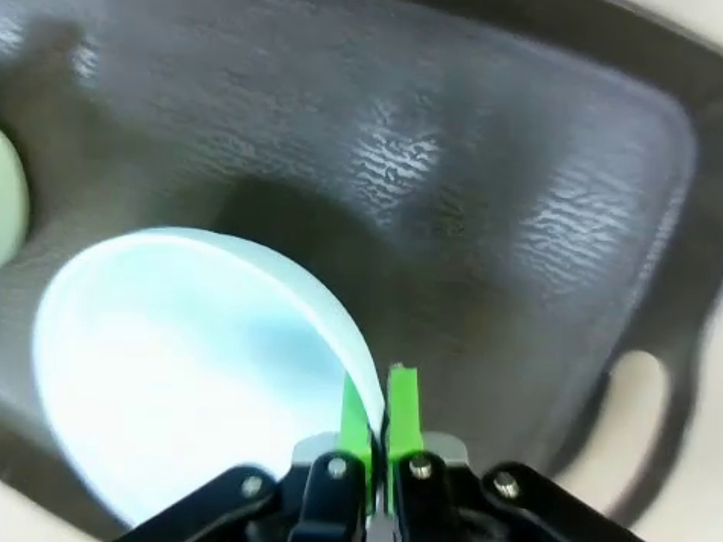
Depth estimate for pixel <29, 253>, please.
Its depth is about 0.228 metres.
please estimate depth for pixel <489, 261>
Its depth is about 0.177 metres.
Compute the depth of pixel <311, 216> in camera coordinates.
Pixel <311, 216> sits about 0.188 metres away.
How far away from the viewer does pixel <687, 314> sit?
Close to 0.166 metres.
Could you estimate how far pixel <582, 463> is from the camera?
Approximately 0.196 metres.
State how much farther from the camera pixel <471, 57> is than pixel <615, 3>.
It's 0.025 metres farther away.
